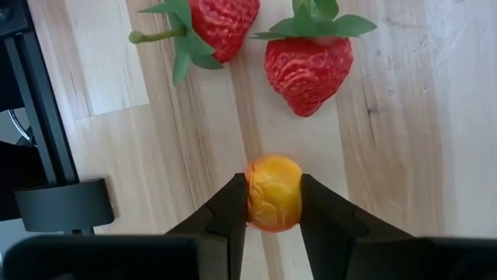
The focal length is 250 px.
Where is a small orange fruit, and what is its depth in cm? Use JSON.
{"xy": [273, 193], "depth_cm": 9.4}
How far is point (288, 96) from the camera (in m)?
0.093
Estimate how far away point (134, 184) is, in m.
0.135
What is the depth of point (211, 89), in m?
0.119
